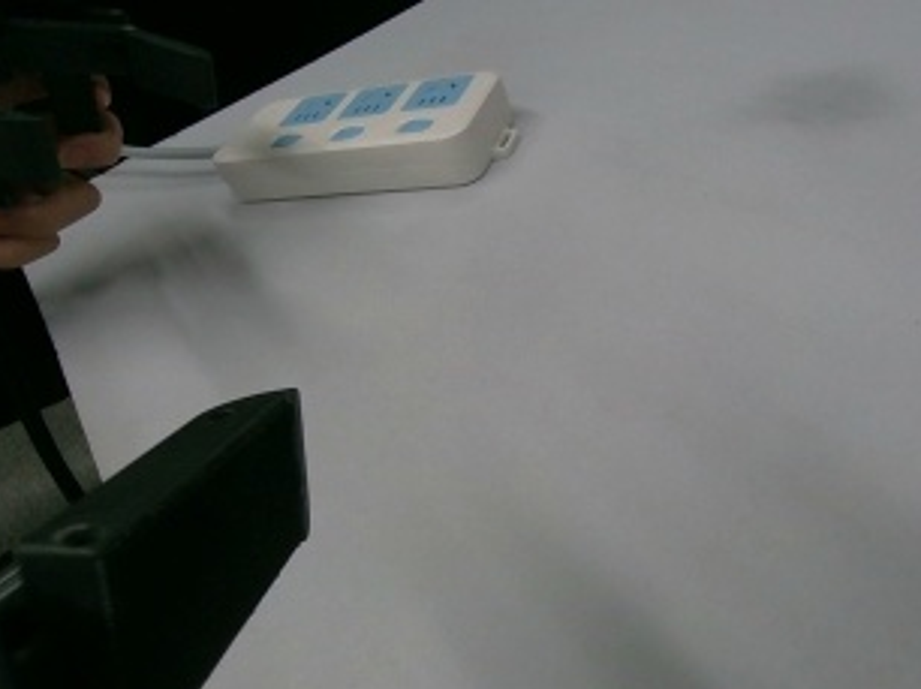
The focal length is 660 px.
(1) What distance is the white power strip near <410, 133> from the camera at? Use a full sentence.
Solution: Relative to the camera, the white power strip near <410, 133> sits at a depth of 32.1 cm.
